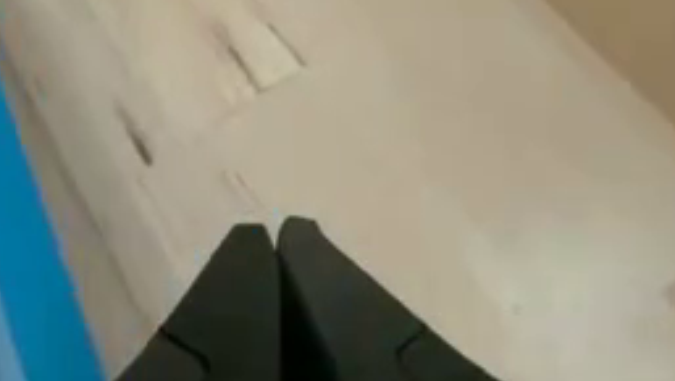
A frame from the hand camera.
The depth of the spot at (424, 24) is 17.6 cm.
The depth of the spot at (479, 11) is 17.5 cm.
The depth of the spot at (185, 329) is 7.5 cm.
